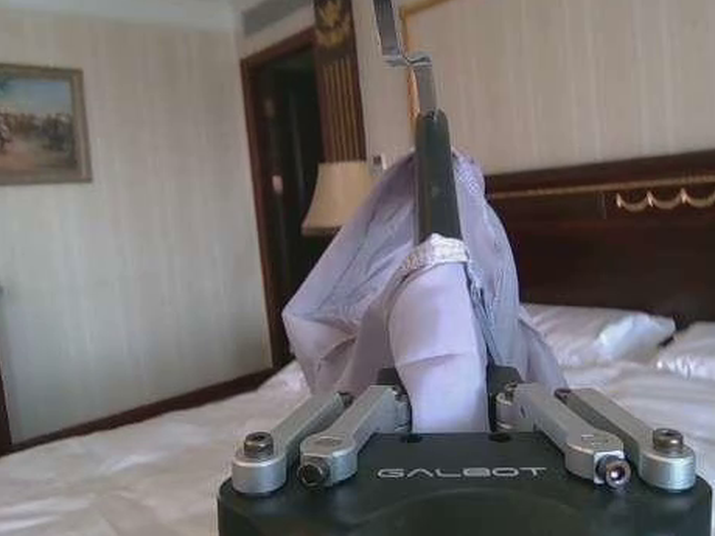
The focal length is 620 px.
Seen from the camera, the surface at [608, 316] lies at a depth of 2.00 metres.
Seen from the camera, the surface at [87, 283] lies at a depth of 3.52 metres.
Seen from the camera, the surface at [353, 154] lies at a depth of 3.20 metres.
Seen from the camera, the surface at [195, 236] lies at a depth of 3.88 metres.
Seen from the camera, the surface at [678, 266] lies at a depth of 1.92 metres.
